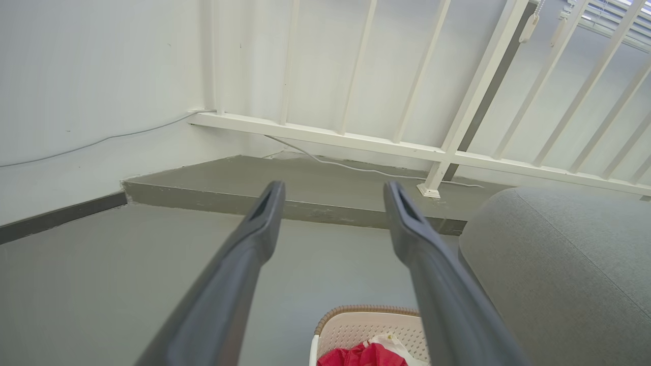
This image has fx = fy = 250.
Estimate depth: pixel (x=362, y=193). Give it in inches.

34 in

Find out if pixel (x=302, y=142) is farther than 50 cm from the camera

yes

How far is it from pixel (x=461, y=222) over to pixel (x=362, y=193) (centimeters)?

35 cm

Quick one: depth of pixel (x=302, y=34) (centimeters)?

84 cm

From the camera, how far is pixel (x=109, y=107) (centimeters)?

57 cm

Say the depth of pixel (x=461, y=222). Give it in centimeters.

84 cm

